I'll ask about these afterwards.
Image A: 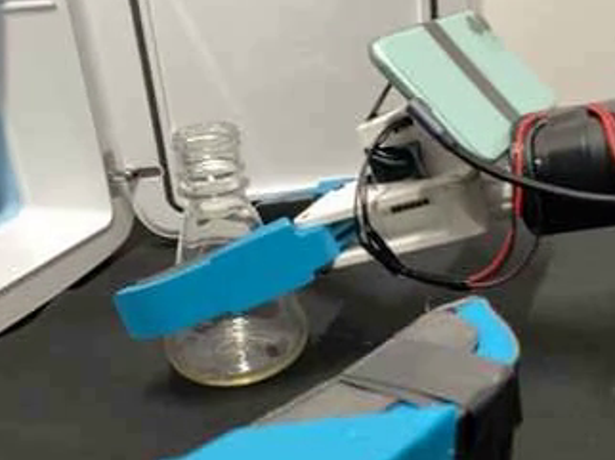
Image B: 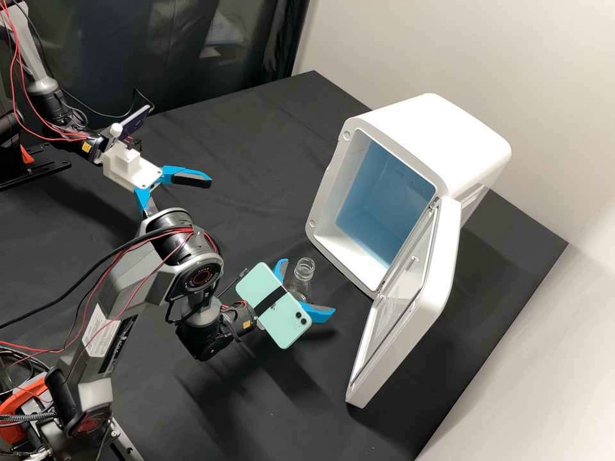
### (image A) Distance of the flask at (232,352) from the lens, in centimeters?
44.8

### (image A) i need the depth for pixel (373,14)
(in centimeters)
60.3

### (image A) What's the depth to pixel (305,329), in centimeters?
47.6

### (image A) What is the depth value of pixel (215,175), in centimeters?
43.8

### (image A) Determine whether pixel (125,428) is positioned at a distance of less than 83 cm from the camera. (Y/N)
Y

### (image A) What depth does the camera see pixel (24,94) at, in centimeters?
63.1

